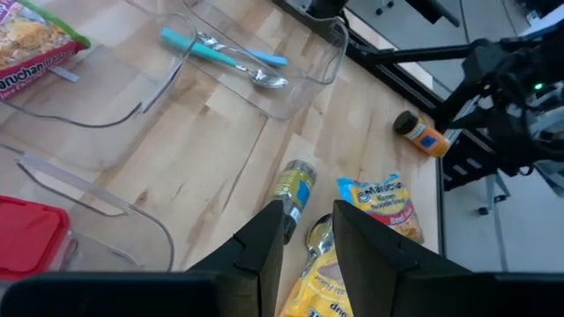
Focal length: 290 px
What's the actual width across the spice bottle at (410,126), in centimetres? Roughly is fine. 4 cm
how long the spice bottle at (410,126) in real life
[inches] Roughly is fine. 5 in
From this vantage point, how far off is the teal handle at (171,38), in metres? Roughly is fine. 0.40 m
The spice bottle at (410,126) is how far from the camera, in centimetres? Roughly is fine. 56 cm
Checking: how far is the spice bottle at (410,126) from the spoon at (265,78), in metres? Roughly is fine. 0.30 m
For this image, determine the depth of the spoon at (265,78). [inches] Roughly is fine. 18 in
